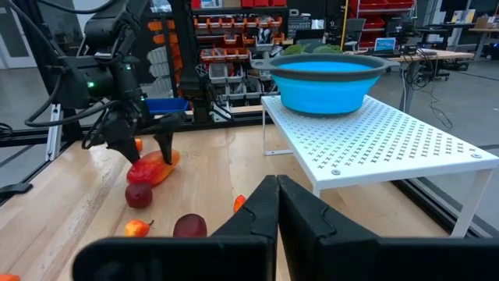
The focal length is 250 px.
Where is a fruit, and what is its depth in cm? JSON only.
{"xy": [191, 223], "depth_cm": 34.8}
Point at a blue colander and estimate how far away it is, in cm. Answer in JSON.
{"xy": [324, 81], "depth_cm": 36.2}
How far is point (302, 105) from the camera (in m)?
0.41
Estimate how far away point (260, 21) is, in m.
2.17
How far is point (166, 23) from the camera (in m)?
2.39
